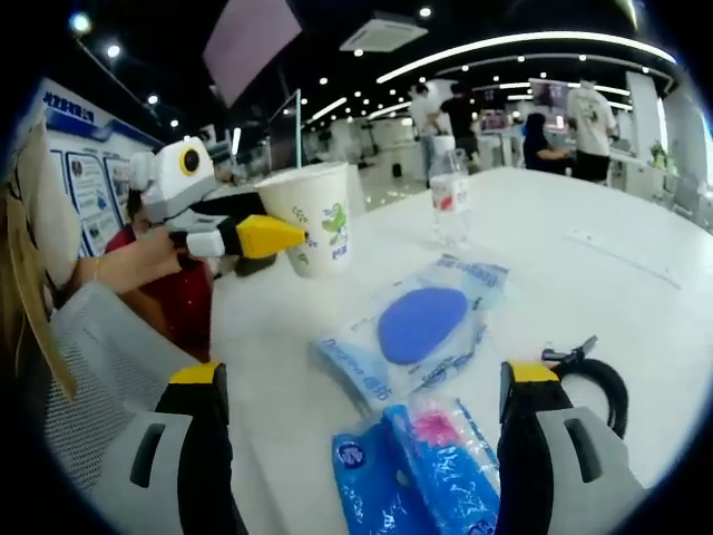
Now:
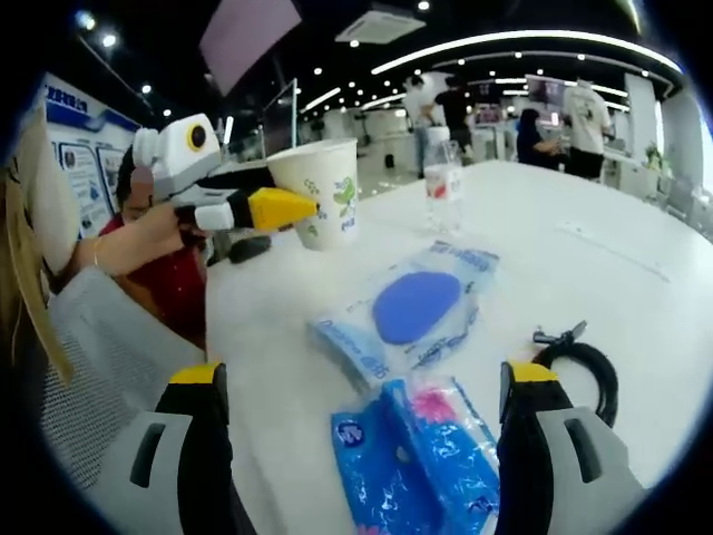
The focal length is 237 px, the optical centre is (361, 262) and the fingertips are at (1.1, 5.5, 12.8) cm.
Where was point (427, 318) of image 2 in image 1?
[432, 336]
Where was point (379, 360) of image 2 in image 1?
[382, 381]
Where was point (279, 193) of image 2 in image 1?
[267, 221]
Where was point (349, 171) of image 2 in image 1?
[338, 197]
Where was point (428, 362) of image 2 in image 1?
[433, 383]
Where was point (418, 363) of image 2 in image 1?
[422, 385]
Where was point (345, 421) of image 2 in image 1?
[346, 443]
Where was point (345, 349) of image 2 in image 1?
[347, 370]
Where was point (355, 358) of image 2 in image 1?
[357, 379]
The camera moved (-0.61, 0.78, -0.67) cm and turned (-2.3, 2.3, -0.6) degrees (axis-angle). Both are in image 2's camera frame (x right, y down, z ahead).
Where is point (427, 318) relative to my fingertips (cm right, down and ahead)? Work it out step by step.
Match in image 1: (432, 336)
Lens distortion: small
With the camera's turn undone = (432, 336) rotated by (2.3, -2.3, 0.6) degrees = (420, 326)
Disparity in y = 326 − 318 = 8 px, too small to triangulate
Depth ≈ 22.4 cm
Right of the camera ≈ 6.5 cm
Down from the camera ≈ 5.5 cm
From the fingertips = (right, down, depth) − fingertips = (6.5, 5.5, 22.4) − (1.1, 5.5, 12.8) = (5.4, 0.0, 9.6) cm
Between the fingers? no
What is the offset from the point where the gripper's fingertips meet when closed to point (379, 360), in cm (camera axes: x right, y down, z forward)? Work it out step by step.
Match in image 1: (382, 381)
Lens distortion: small
With the camera's turn undone = (382, 381) rotated by (2.3, -2.3, 0.6) degrees = (371, 369)
Disparity in y = 369 − 360 = 9 px, too small to triangulate
Depth ≈ 19.0 cm
Right of the camera ≈ 1.5 cm
Down from the camera ≈ 8.4 cm
From the fingertips = (right, down, depth) − fingertips = (1.5, 8.4, 19.0) − (1.1, 5.5, 12.8) = (0.4, 2.9, 6.2) cm
Between the fingers? no
